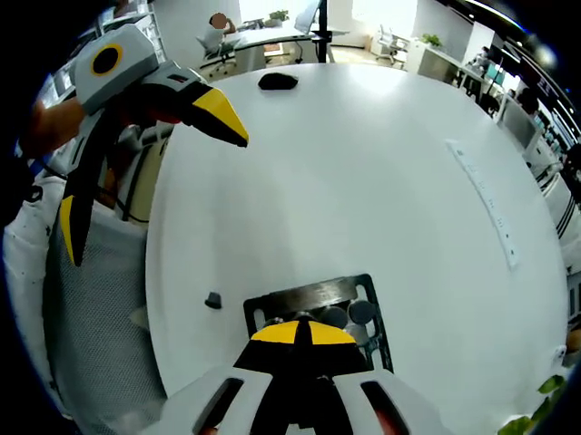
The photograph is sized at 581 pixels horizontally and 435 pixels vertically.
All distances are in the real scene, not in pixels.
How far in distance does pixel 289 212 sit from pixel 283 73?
1.264 feet

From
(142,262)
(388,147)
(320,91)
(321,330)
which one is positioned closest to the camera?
(321,330)

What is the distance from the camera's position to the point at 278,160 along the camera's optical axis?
0.877 ft

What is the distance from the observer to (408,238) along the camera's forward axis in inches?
8.45

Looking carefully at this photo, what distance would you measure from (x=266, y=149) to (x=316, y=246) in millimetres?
175

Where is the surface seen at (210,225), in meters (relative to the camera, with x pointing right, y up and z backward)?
(-0.114, 0.009, -0.230)

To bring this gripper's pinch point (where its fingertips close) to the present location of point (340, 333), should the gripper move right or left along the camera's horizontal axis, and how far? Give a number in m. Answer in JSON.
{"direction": "right", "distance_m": 0.018}

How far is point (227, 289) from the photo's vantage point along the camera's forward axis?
0.649 ft

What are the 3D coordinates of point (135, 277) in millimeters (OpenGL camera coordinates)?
(-241, -68, -204)

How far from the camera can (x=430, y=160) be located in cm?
26.9

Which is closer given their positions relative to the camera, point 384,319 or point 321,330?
point 321,330

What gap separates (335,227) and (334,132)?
17.7 centimetres

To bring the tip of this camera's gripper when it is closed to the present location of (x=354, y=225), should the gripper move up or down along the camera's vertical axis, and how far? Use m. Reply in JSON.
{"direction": "up", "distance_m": 0.070}

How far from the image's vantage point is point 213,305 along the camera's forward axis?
183 mm

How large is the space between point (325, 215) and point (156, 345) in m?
0.28

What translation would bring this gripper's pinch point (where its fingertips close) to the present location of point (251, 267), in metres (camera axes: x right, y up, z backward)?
(-0.056, 0.022, -0.082)

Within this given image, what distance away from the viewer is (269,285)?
7.84 inches

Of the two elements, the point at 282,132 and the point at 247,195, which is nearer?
the point at 247,195

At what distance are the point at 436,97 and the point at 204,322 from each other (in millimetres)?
813

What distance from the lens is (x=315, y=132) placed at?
29.1 cm

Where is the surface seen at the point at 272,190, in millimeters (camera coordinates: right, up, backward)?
(-34, 54, -246)

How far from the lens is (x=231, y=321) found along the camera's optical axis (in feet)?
0.60

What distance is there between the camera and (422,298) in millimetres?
185

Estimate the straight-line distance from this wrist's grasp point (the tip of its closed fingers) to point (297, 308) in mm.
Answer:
23

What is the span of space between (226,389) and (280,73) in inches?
21.20

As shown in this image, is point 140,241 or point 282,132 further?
point 282,132

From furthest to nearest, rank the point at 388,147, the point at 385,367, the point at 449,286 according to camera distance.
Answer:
the point at 388,147 > the point at 449,286 > the point at 385,367
